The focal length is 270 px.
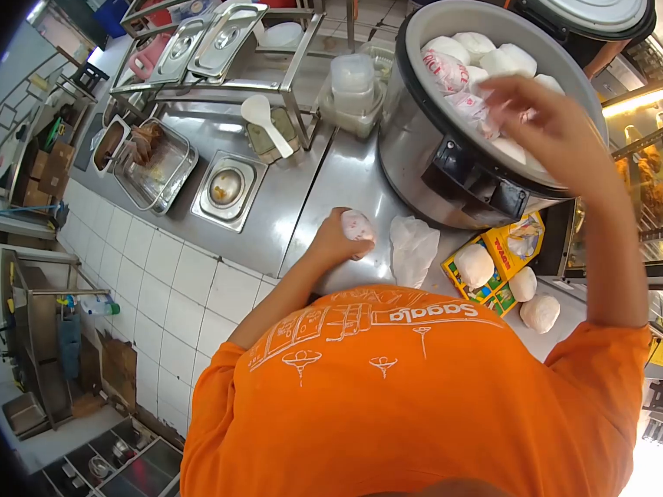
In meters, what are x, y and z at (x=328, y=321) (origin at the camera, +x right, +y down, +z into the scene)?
(-0.003, 0.062, 0.223)

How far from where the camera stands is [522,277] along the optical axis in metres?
0.472

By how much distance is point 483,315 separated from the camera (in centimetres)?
19.8

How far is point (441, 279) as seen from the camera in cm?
55.1

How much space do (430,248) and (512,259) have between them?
0.196m

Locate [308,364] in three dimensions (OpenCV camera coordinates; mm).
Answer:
(-19, 88, 190)

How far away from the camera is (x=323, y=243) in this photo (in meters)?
0.466

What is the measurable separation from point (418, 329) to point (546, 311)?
47.4cm

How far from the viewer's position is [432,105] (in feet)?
0.822

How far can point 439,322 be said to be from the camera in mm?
198

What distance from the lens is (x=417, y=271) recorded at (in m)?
0.521

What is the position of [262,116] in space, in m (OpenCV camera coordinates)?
(-0.158, -0.282, 0.515)

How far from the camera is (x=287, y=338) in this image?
8.39 inches

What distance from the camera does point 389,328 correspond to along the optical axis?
0.679 feet

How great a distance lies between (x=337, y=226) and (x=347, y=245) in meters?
0.040
